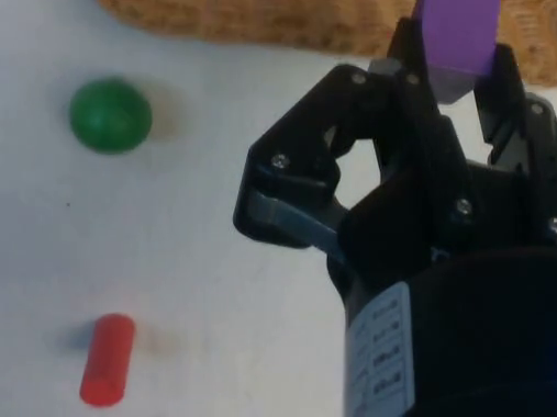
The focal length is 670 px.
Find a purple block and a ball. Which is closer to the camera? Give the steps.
Purple block: at (457, 8), depth ≈ 22.7 cm
Ball: at (111, 114), depth ≈ 37.2 cm
Comparison: 22.7 < 37.2
Closer: purple block
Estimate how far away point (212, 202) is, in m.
0.452
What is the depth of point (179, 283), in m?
0.484
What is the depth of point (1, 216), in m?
0.432
